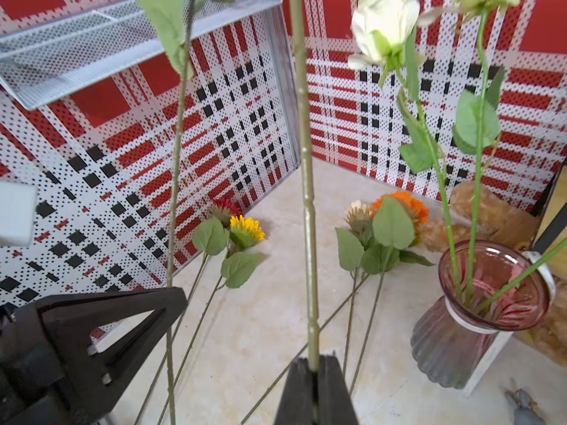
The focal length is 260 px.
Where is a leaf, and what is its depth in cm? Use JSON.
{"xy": [349, 245], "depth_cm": 53.8}
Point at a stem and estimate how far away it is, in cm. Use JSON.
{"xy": [484, 62], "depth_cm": 26.5}
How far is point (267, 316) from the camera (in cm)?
50.9
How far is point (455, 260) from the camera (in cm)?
29.0
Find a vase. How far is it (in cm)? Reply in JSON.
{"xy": [455, 333], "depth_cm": 30.9}
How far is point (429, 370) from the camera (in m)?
0.382
